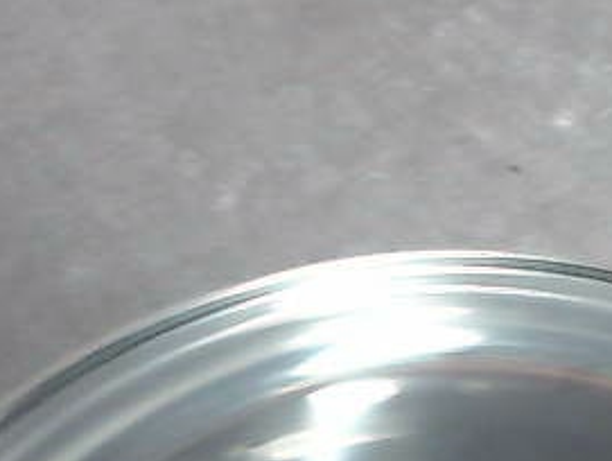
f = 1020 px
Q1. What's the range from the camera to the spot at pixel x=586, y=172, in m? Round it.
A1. approximately 0.44 meters

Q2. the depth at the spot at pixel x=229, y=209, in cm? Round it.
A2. approximately 44 centimeters

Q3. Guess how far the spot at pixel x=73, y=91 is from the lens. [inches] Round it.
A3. approximately 19 inches

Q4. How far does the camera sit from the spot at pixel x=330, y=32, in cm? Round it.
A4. approximately 51 centimeters

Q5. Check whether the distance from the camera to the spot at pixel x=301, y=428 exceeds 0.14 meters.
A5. yes

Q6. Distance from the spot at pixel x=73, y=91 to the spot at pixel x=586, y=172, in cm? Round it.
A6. approximately 23 centimeters

